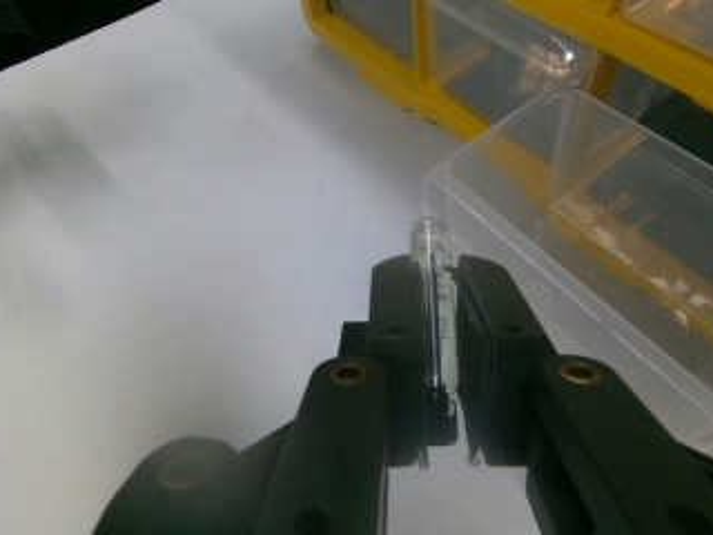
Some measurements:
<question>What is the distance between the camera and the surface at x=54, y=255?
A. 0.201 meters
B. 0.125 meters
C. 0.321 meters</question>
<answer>C. 0.321 meters</answer>
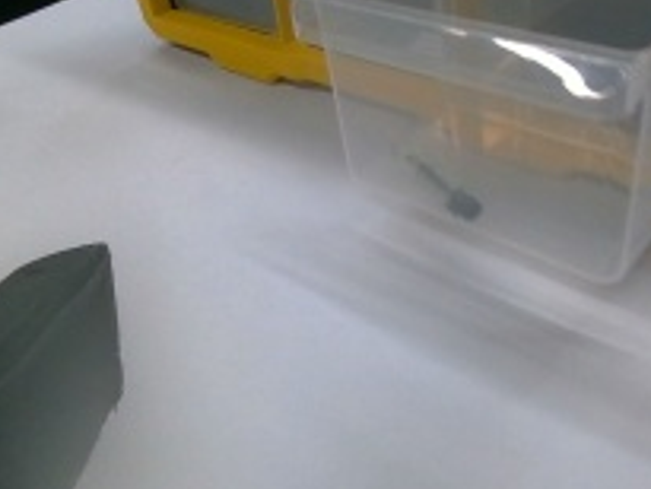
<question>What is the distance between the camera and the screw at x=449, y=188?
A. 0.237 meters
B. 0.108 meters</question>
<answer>A. 0.237 meters</answer>
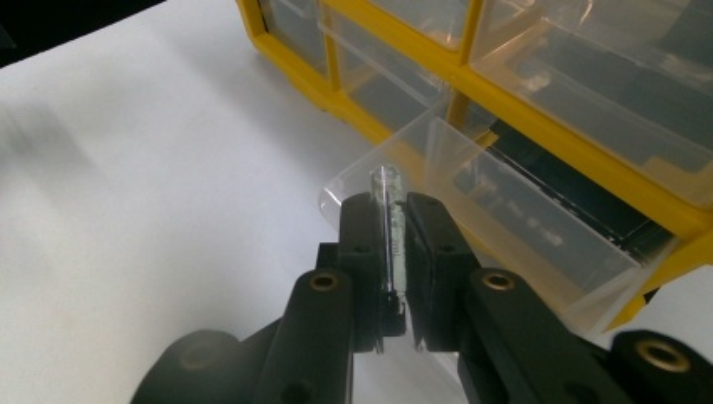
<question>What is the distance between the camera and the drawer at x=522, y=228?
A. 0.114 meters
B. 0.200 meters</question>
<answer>B. 0.200 meters</answer>
